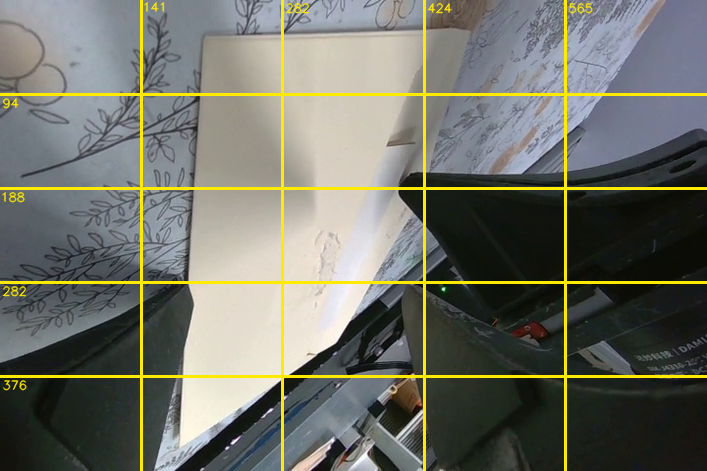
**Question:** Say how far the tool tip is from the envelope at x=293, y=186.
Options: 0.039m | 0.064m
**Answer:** 0.039m

